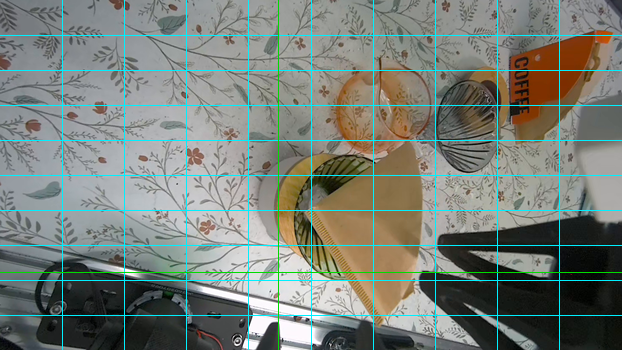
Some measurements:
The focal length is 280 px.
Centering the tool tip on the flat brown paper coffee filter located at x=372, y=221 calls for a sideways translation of 0.046 m to the right.
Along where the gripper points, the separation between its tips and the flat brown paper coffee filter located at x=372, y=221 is 0.124 m.
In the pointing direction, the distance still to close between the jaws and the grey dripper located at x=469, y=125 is 0.328 m.
